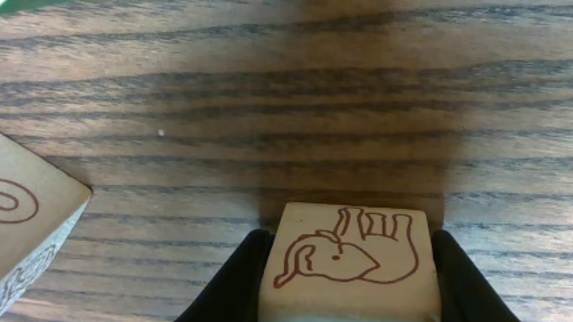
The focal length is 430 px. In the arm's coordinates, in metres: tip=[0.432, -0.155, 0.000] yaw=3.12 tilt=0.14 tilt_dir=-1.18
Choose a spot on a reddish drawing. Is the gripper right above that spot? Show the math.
Reddish drawing: at (365, 250)
Going straight down, the gripper lands at: (335, 240)
Gap right in the image ≈ 0.007 m
Gap up in the image ≈ 0.011 m (as if seen from straight overhead; perspective puts the point's pixel below the landing spot)
Image right, in the arm's axes = (cos(yaw), sin(yaw)) = (cos(3.12), sin(3.12)) = (-1.000, 0.022)
Image up, in the arm's axes = (-sin(yaw), cos(yaw)) = (-0.022, -1.000)
Move = gap right × image right + gap up × image up = 0.007 × (-1.000, 0.022) + 0.011 × (-0.022, -1.000) = (-0.007, -0.011) m
Target = tip + move = (0.432, -0.155) + (-0.007, -0.011) = (0.425, -0.166) m
Distance to move = √((-0.007)² + (-0.011)²) = 0.013 m
Lined up (within 0.02 m)? 0.013 < 0.02, so yes
